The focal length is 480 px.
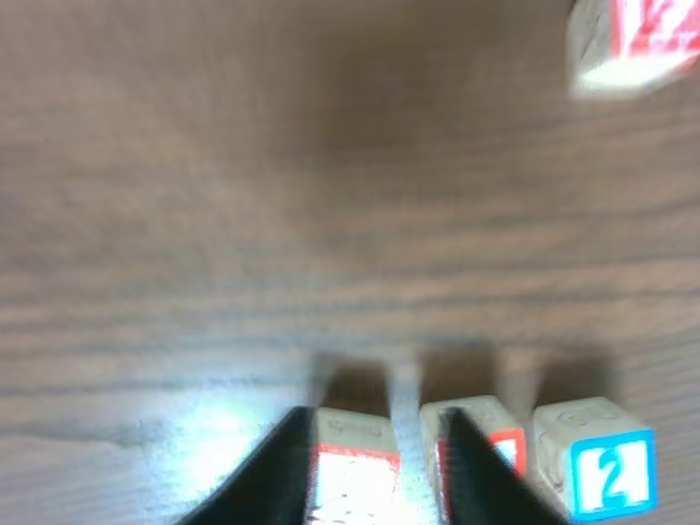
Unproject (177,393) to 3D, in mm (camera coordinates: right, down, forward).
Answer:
(-64, 48, 178)

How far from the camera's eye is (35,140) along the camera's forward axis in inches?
6.67

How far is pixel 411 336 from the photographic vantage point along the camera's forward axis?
0.590ft

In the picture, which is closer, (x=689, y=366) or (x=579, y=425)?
(x=579, y=425)

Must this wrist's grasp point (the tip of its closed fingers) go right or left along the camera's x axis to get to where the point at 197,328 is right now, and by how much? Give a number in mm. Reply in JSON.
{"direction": "left", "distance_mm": 60}

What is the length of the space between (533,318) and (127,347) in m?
0.153

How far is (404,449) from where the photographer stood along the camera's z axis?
0.602 feet

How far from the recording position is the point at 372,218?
6.92 inches

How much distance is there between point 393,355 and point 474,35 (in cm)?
12.3

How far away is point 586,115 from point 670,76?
0.121 ft

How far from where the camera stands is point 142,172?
17.2cm

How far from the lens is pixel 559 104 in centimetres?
17.5

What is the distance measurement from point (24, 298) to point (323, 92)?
13.0cm

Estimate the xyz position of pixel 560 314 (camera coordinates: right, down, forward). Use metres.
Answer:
(0.083, 0.020, 0.181)

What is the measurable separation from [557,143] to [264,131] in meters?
0.110

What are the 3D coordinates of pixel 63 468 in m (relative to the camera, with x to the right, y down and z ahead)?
(-0.106, 0.077, 0.179)

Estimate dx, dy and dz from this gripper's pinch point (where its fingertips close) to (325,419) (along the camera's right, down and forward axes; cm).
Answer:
(-1.2, 2.3, 7.6)

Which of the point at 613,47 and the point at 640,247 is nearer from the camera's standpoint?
the point at 613,47

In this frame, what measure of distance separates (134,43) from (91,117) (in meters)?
0.030

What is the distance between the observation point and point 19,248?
0.172 m

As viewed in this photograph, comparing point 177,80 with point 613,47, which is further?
point 177,80

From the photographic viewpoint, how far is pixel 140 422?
0.587 ft

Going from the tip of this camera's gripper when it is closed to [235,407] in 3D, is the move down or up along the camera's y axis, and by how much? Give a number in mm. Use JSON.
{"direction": "down", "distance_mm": 21}

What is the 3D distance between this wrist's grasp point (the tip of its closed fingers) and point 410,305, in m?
0.088

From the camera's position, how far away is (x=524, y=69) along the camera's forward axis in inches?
6.82
